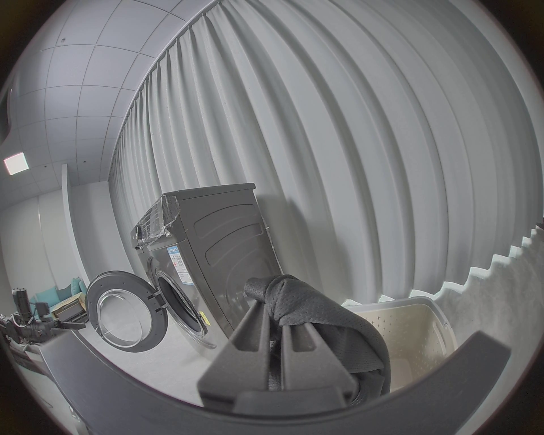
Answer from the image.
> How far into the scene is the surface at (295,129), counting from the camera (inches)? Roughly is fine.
The surface at (295,129) sits about 26 in away.
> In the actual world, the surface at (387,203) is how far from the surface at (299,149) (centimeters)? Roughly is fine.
Looks like 48 cm.
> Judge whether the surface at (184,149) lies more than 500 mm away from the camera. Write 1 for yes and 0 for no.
1
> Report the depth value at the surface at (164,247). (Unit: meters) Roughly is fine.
Somewhere near 0.35 m.
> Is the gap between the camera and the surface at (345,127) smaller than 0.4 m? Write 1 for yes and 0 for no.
0
